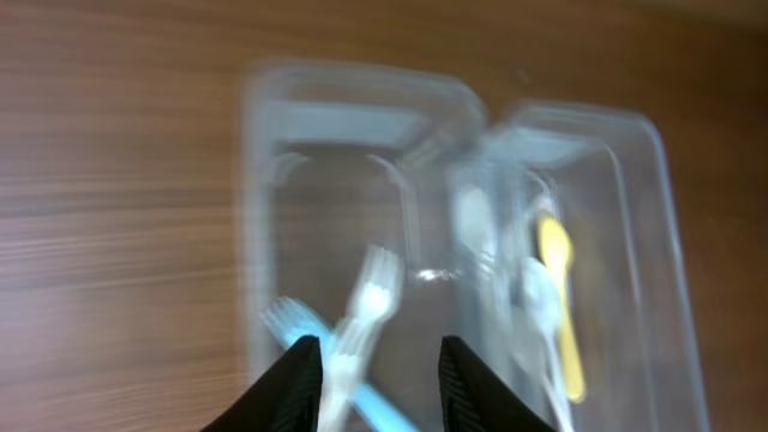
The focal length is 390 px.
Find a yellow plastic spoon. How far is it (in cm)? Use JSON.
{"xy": [556, 250], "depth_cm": 34.5}
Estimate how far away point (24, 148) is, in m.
0.238
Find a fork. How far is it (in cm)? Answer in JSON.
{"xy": [375, 300], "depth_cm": 29.3}
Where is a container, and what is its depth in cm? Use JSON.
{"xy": [372, 143], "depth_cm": 30.7}
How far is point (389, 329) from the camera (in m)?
0.293
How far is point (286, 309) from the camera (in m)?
0.272
